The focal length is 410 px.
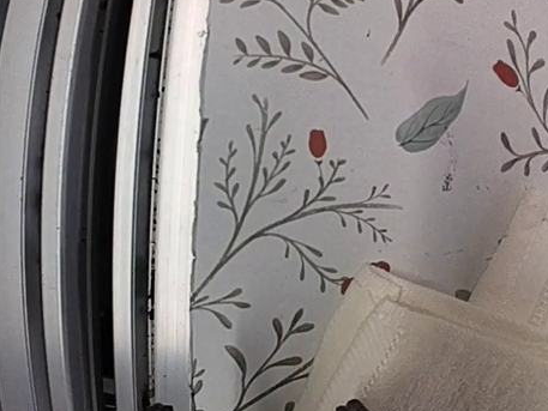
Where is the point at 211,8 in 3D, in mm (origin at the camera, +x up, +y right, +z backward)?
(65, -20, -124)

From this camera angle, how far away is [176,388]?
0.431 ft

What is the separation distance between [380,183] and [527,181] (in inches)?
2.05

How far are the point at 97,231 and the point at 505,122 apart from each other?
0.151 metres

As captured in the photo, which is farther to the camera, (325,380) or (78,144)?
(78,144)

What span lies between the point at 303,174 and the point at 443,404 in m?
0.083

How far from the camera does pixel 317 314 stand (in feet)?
0.412

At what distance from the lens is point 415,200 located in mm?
122

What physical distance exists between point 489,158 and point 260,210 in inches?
3.00

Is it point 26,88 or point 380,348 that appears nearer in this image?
point 380,348

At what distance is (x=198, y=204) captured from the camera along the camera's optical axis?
0.416ft

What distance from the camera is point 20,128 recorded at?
5.14 inches

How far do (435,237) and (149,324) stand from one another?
0.102 metres

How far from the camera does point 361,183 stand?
4.85 inches

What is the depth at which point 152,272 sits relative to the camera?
0.136 meters

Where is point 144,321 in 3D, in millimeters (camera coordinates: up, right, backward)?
(-42, -47, -140)

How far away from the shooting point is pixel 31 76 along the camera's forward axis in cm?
13.0

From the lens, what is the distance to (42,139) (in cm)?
13.2

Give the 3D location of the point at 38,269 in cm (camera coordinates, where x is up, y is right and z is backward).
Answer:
(-2.4, -8.7, -13.4)

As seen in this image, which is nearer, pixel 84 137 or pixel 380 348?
pixel 380 348

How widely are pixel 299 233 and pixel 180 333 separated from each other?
0.171 ft
